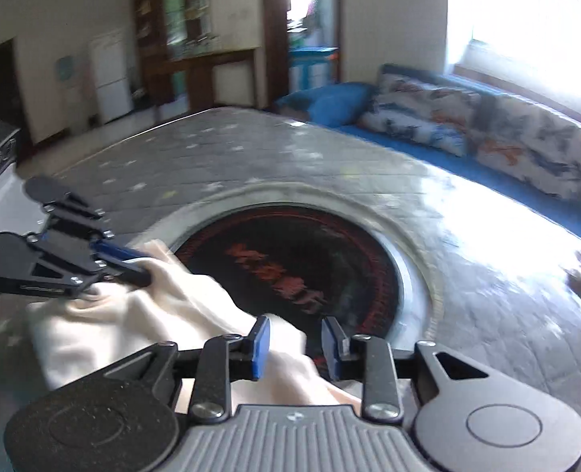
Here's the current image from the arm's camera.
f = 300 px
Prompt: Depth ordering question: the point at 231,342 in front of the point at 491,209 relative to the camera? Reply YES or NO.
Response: YES

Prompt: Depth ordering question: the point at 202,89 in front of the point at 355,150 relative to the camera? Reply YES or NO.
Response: NO

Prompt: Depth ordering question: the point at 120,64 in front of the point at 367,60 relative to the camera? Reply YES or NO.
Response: NO

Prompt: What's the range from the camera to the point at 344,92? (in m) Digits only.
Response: 1.52

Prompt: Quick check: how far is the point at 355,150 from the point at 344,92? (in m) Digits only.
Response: 1.25

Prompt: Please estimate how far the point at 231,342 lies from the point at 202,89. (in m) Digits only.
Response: 3.24

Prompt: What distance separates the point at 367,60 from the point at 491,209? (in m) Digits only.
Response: 1.90

